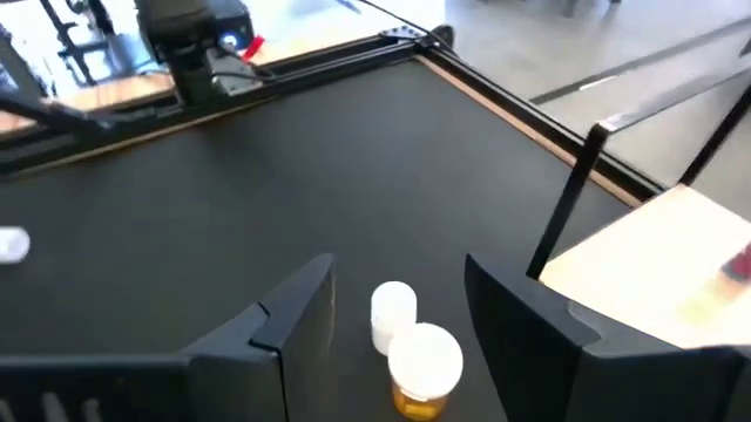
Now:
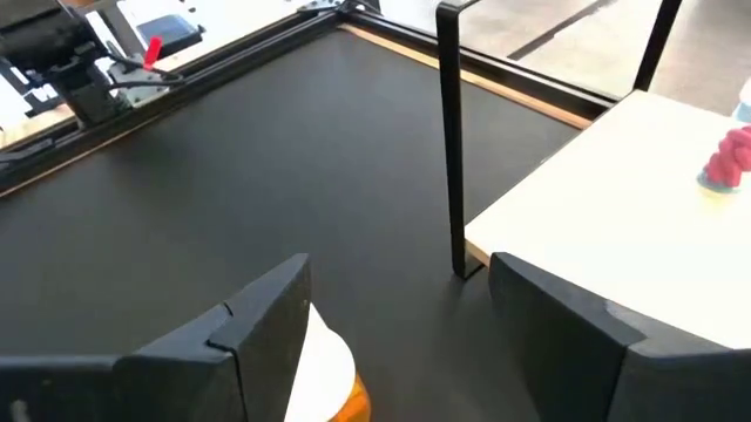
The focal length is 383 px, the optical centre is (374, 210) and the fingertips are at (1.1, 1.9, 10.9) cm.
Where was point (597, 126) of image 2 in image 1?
[645, 210]
